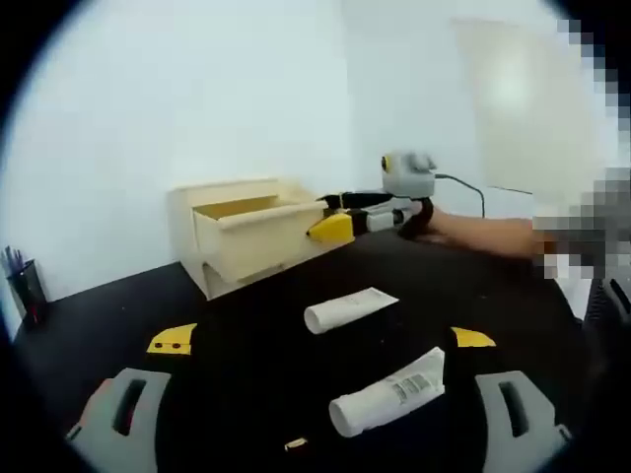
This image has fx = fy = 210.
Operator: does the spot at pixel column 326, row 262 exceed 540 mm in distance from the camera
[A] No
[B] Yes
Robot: A
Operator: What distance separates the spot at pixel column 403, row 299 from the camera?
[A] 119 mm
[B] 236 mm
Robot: B
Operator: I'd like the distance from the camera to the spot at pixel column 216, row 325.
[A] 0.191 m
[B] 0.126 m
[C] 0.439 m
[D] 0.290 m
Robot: A
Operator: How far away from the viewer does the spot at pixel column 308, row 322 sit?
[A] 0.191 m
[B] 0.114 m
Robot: A
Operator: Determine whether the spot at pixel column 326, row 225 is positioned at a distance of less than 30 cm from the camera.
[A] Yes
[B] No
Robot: A
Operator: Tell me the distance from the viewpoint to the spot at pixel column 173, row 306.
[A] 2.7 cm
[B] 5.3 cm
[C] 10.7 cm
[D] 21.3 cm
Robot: D
